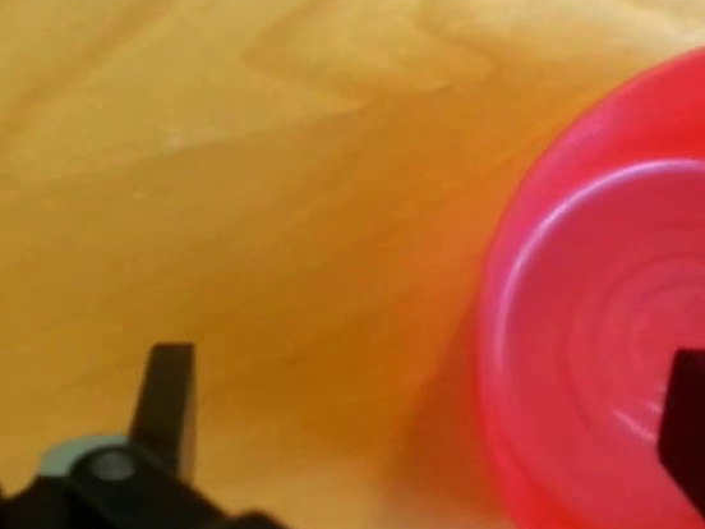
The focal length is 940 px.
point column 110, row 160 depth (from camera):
215 millimetres
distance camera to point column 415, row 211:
222 millimetres
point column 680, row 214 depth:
216 millimetres
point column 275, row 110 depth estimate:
220 millimetres
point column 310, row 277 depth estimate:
219 millimetres
